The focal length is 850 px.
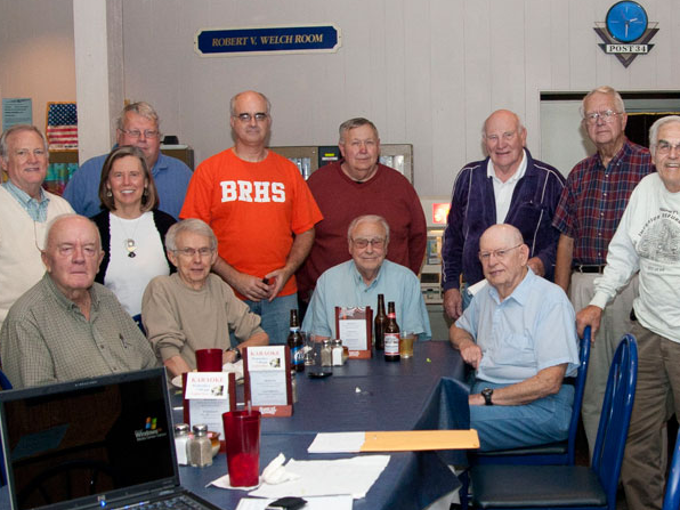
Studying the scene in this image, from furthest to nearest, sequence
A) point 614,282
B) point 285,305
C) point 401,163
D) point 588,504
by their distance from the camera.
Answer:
point 401,163 → point 285,305 → point 614,282 → point 588,504

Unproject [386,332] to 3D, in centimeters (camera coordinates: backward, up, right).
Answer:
(-370, -34, 20)

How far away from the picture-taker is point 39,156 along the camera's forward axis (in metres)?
3.47

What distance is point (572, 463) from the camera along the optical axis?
3148 mm

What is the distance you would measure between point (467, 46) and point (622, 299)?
11.3ft

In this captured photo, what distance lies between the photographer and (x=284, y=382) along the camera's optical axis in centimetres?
249

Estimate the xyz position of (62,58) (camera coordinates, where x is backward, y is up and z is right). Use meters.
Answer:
(-7.28, 1.66, -2.35)

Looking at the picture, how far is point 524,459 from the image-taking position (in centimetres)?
316

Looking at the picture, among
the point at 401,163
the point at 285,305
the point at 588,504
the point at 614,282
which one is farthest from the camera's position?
the point at 401,163

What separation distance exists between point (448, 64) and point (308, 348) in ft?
13.4

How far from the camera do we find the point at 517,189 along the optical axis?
13.9ft

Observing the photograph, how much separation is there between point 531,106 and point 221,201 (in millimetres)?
3538

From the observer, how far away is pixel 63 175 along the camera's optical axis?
666 cm

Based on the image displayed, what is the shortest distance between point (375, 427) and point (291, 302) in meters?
1.98

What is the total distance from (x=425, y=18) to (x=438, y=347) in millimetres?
3868

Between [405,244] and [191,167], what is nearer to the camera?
[405,244]

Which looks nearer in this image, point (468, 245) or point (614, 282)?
point (614, 282)

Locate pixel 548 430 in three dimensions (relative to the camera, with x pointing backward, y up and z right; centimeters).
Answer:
(-314, -65, 77)

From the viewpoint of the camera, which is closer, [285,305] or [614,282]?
[614,282]

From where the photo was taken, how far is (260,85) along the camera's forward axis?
7.04 m

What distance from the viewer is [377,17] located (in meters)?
6.92

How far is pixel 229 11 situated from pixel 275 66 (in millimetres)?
581

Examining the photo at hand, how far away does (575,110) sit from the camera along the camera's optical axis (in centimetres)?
704
